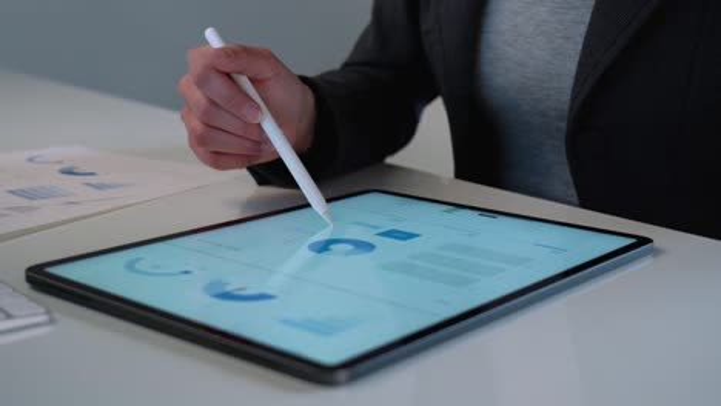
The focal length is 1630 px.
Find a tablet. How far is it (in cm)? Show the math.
Position in the image: (336, 279)
Edges: (31, 283), (650, 246)
Size in pixels = sqrt((650 - 31)**2 + (283 - 246)**2) = 620 px
True size ~ 32.5 cm
Depth = focal length * true size / size in pixels = 1630 * 32.5 / 620 = 85.4 cm
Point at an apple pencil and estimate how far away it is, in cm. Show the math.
Position in the image: (278, 139)
Edges: (208, 28), (331, 223)
Size in pixels = sqrt((331 - 208)**2 + (223 - 28)**2) = 231 px
True size ~ 14.2 cm
Depth = focal length * true size / size in pixels = 1630 * 14.2 / 231 = 100.2 cm
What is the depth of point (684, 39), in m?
1.135
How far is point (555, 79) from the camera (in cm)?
124.7
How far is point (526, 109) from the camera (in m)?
1.272
